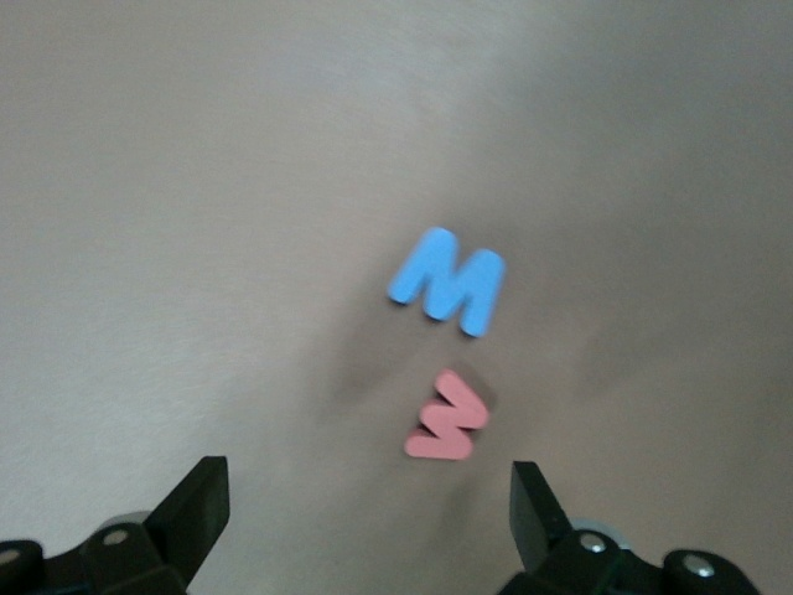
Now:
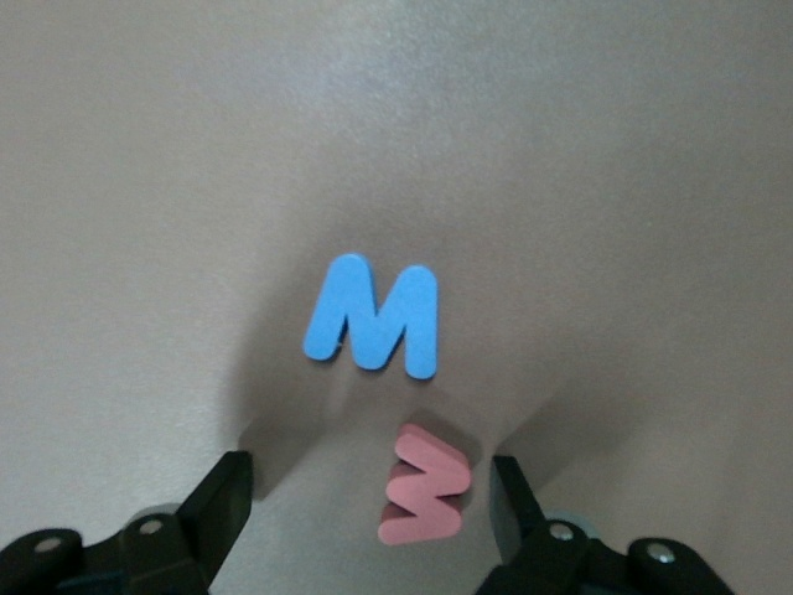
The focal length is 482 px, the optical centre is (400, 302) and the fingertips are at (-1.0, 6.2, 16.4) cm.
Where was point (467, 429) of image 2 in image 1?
[493, 383]
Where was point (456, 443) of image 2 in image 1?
[483, 392]
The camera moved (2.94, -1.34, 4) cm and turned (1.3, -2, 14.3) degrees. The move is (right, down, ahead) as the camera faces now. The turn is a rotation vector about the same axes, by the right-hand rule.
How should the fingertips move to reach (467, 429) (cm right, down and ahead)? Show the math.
Match in image 1: (493, 383)
Lens distortion: small
Corrected for the turn = (493, 383) rotated by (-1.3, 2, -14.3) degrees = (530, 367)
Disparity in x = 530 - 467 = 63 px
Pixels from centre = 530 - 400 = 130 px
Depth = (focal length * move right - pixels from centre * move ahead) / disparity = (482 * 2.94 - 130 * 4) / 63 = (1417.08 - 520) / 63 = 897.08 / 63 = 14.2 cm
Right of the camera = (x - centre x) * depth / focal length = (467 - 400) * 14.2 / 482 = 2.0 cm
Down from the camera = (y - centre y) * depth / focal length = (429 - 302) * 14.2 / 482 = 3.7 cm
Offset = (right, down, depth) - fingertips = (2.0, 3.7, 14.2) - (-1.0, 6.2, 16.4) = (3.0, -2.5, -2.2) cm
Between the fingers? no
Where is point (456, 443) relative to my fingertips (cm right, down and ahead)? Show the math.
Match in image 1: (483, 392)
Lens distortion: small
Corrected for the turn = (483, 392) rotated by (-1.3, 2, -14.3) degrees = (522, 378)
Disparity in x = 522 - 456 = 66 px
Pixels from centre = 522 - 400 = 122 px
Depth = (focal length * move right - pixels from centre * move ahead) / disparity = (482 * 2.94 - 122 * 4) / 66 = (1417.08 - 488) / 66 = 929.08 / 66 = 14.1 cm
Right of the camera = (x - centre x) * depth / focal length = (456 - 400) * 14.1 / 482 = 1.6 cm
Down from the camera = (y - centre y) * depth / focal length = (443 - 302) * 14.1 / 482 = 4.1 cm
Offset = (right, down, depth) - fingertips = (1.6, 4.1, 14.1) - (-1.0, 6.2, 16.4) = (2.6, -2.1, -2.3) cm
Between the fingers? no
